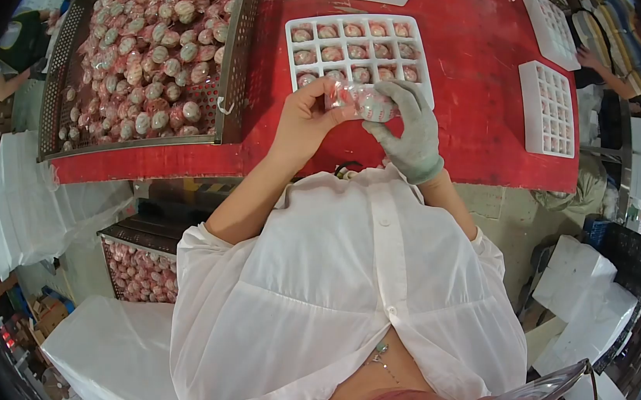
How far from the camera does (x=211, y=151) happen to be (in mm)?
577

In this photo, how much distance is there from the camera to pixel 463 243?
21.5cm

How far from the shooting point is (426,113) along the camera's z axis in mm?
251

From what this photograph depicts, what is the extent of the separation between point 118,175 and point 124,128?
25.8 cm

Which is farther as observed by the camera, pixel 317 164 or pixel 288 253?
pixel 317 164

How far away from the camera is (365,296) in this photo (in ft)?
0.612

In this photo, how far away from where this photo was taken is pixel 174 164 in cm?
58.5

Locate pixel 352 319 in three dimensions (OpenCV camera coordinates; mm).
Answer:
(25, 97, 176)

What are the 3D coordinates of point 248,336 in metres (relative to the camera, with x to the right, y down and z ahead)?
(-0.059, 0.110, 0.166)

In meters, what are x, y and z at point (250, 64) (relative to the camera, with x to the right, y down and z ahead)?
(-0.183, -0.350, 0.529)

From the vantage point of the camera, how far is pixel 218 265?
25.9 cm

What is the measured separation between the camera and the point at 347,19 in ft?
1.458

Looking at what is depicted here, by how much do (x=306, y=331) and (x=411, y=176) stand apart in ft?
0.732

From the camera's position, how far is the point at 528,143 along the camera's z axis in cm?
55.4

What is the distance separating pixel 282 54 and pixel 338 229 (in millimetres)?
524

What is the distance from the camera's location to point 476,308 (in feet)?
0.592

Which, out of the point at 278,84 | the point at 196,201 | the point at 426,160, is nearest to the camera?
the point at 426,160

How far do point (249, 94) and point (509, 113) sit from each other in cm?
78.8

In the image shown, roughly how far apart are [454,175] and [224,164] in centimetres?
62.0

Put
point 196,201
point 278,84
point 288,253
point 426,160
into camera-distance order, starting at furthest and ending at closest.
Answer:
point 196,201 → point 278,84 → point 426,160 → point 288,253

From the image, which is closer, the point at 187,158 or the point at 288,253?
the point at 288,253

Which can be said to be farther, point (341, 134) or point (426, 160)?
point (341, 134)

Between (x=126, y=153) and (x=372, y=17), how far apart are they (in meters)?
0.806
